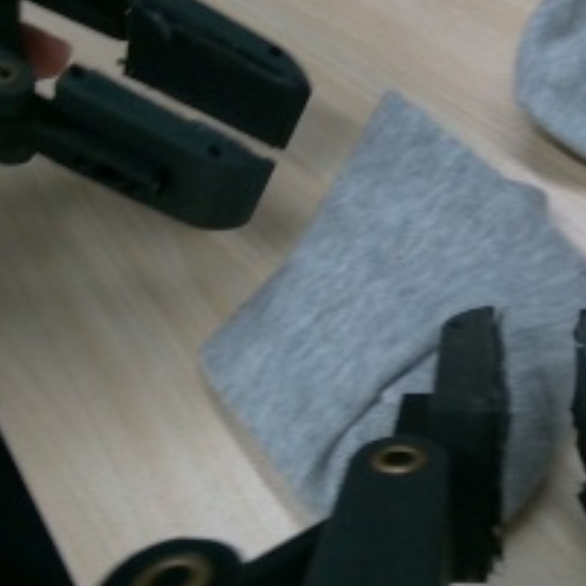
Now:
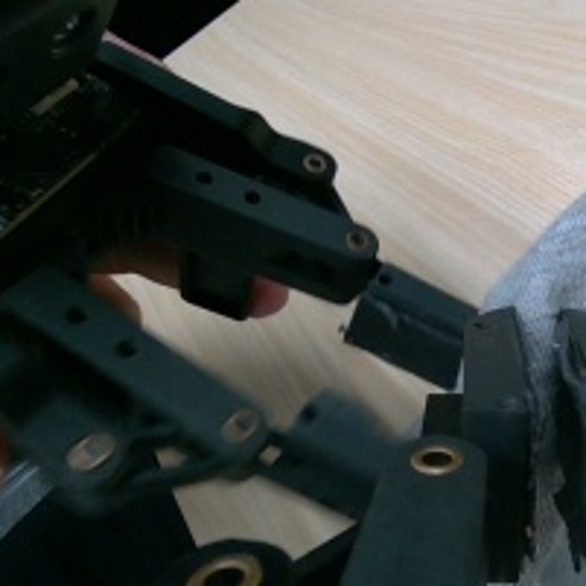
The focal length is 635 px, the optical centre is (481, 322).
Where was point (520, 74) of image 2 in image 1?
out of view
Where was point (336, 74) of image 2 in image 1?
out of view
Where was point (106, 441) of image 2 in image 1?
moved
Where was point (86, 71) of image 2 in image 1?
moved
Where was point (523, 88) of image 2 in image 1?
out of view
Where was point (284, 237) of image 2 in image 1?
moved
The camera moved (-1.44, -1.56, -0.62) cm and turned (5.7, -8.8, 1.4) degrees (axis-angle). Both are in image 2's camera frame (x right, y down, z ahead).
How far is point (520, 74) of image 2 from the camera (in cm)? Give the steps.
In image 1: out of view, so can't triangulate
Estimated depth ≈ 25.6 cm
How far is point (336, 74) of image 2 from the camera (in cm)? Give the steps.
In image 1: out of view, so can't triangulate
Estimated depth ≈ 30.9 cm
